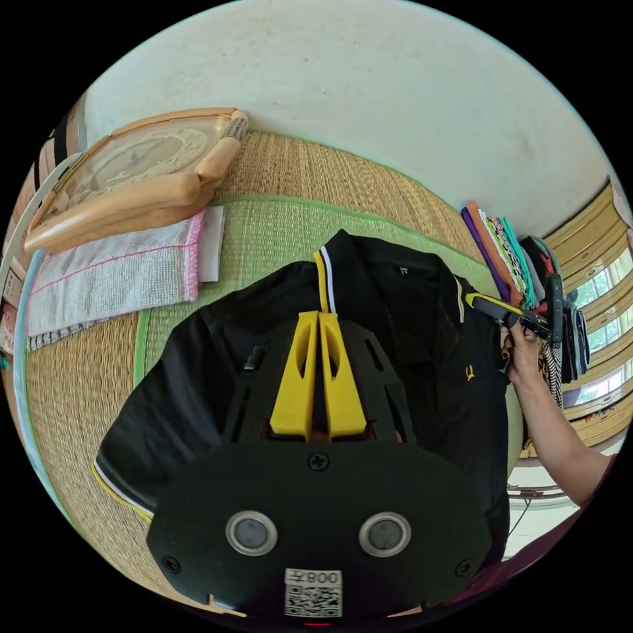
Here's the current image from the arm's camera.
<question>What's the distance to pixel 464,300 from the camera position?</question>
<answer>14.8 inches.</answer>
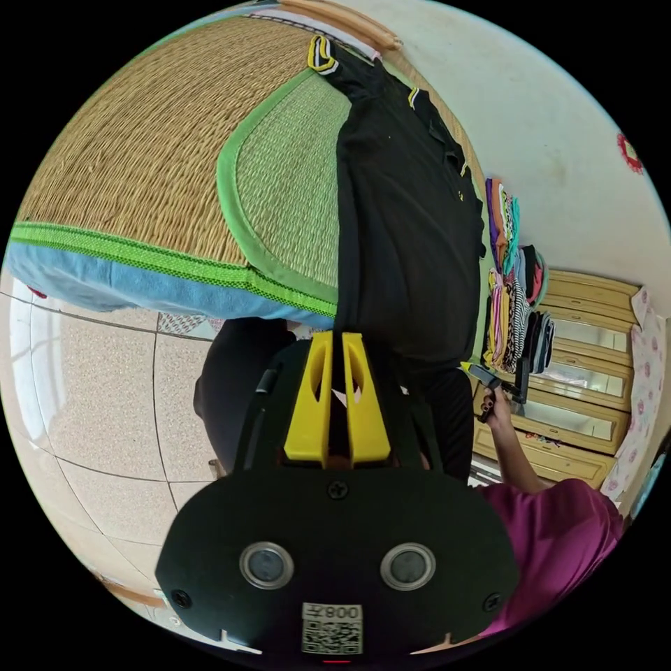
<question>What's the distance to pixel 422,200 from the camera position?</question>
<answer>13.6 inches.</answer>
